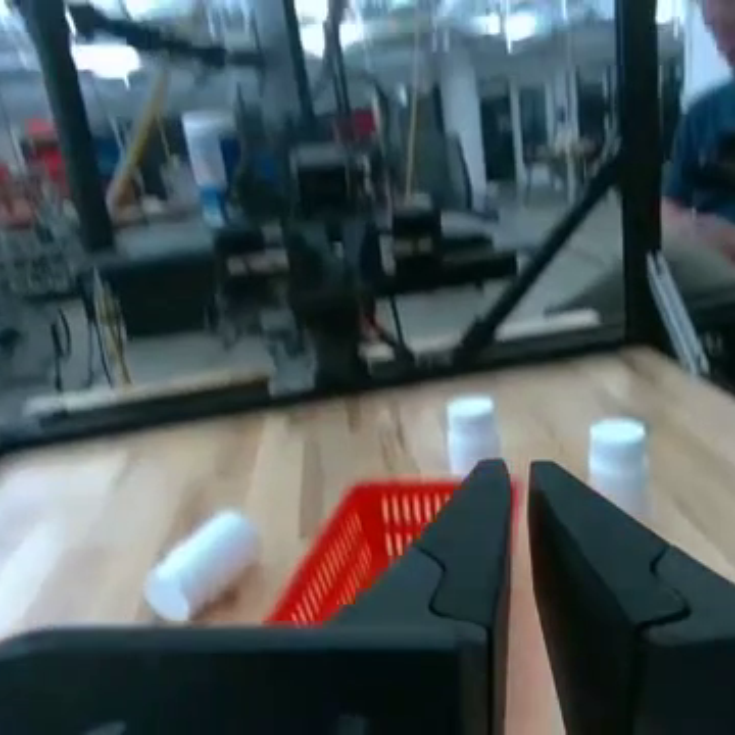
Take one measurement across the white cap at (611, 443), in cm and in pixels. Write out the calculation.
Real span ≈ 3.6 cm
Opposite edges: (591, 443), (646, 443)
Apparent span = 646 − 591 = 55 px
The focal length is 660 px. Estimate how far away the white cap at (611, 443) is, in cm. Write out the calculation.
Depth = focal length × real span ÷ apparent span = 660 × 3.6 ÷ 55 = 43.2 cm
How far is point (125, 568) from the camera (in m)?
0.485
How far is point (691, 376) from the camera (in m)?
0.706
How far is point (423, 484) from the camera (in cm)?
41.6
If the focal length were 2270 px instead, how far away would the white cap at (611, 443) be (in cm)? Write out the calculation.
Depth = focal length × real span ÷ apparent span = 2270 × 3.6 ÷ 55 = 148.6 cm
